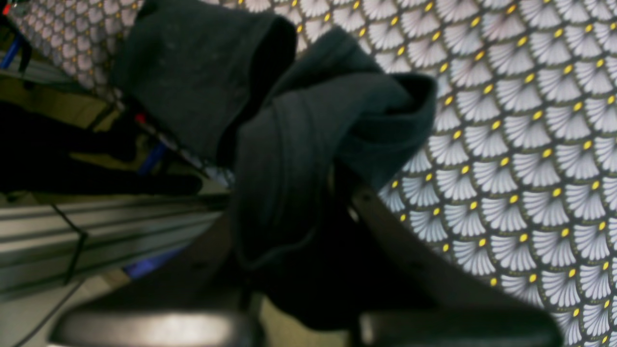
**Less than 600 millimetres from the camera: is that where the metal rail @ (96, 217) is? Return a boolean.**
true

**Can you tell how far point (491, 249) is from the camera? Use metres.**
0.200 metres

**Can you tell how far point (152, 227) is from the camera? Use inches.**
12.8 inches

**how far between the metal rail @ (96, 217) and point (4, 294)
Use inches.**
3.7 inches

